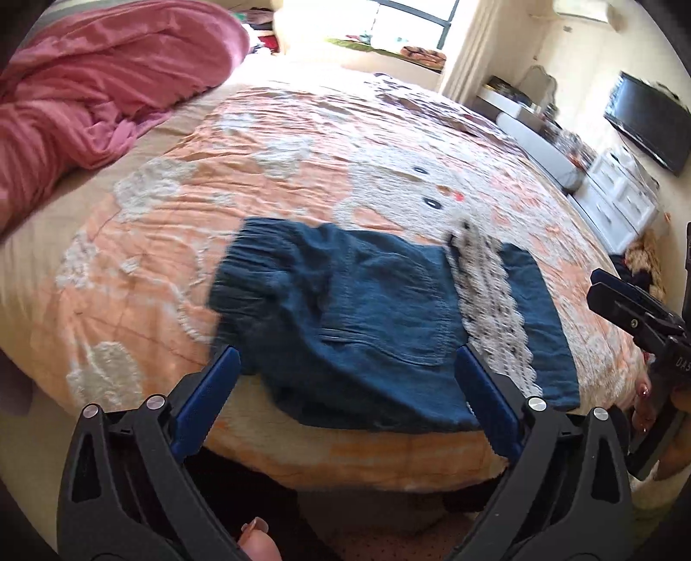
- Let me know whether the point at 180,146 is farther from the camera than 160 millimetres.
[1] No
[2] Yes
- 2
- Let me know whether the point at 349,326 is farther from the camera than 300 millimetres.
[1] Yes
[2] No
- 2
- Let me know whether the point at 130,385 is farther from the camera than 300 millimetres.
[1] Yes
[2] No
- 2
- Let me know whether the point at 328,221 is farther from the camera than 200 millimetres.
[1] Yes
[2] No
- 1
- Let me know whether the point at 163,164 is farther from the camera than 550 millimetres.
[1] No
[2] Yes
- 1
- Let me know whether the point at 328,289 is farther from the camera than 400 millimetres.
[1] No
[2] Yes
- 1
